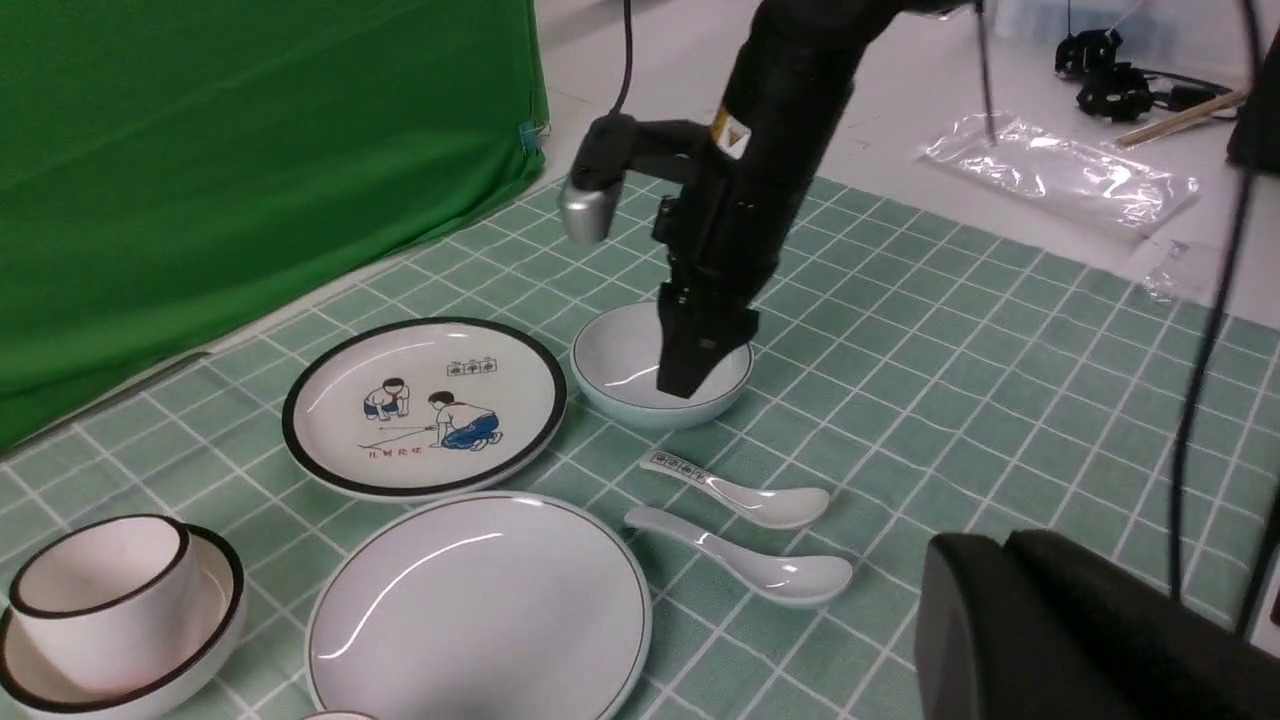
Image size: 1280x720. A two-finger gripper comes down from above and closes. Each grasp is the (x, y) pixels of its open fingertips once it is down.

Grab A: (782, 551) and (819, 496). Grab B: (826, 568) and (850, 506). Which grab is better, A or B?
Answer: A

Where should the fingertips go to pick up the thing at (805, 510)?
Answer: [[761, 556], [799, 475]]

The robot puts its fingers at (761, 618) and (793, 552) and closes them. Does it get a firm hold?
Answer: Yes

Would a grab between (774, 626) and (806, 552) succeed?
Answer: Yes

